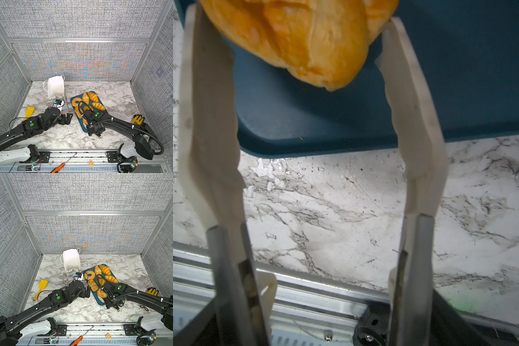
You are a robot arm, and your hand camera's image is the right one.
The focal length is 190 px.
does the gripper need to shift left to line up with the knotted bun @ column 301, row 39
yes

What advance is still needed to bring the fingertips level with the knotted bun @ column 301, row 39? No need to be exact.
roughly 0.03 metres

